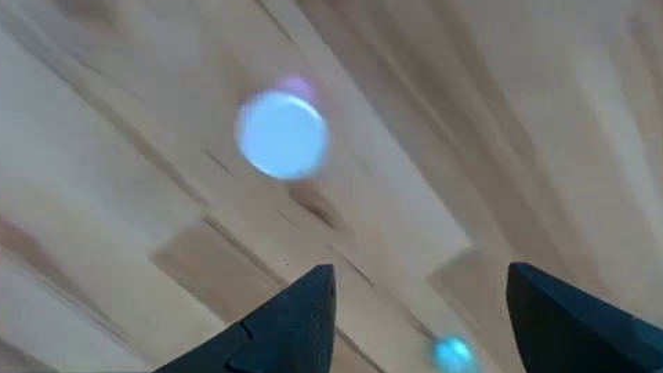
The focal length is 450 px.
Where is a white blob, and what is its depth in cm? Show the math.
Pixel: (281, 127)
Edges: (253, 165), (312, 106)
Span in pixels = sqrt((312 - 253)**2 + (165 - 106)**2) = 83 px
True span ~ 2.7 cm
Distance = focal length * true span / span in pixels = 450 * 2.7 / 83 = 14.6 cm
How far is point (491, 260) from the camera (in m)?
0.249
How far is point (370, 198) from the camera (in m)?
0.222
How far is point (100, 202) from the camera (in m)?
0.202
